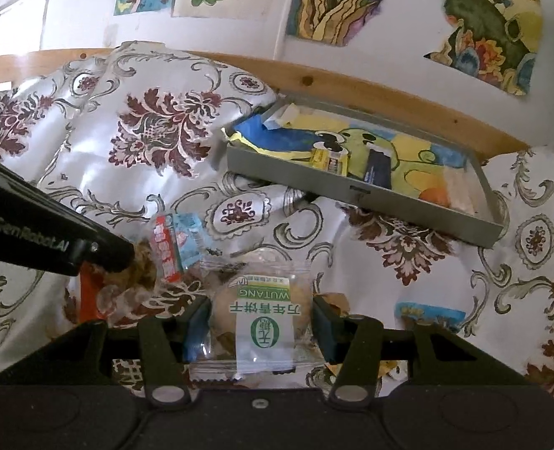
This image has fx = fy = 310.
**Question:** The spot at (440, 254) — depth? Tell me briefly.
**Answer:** The estimated depth of the spot at (440, 254) from the camera is 11.9 in.

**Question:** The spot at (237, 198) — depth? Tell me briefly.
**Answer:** The estimated depth of the spot at (237, 198) from the camera is 13.9 in.

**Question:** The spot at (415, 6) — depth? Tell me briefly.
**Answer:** The estimated depth of the spot at (415, 6) from the camera is 18.3 in.

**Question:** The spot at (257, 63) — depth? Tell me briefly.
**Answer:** The estimated depth of the spot at (257, 63) from the camera is 22.1 in.

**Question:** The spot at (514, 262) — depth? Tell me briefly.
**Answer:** The estimated depth of the spot at (514, 262) from the camera is 11.5 in.

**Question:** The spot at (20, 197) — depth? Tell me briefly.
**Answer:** The estimated depth of the spot at (20, 197) from the camera is 2.3 in.

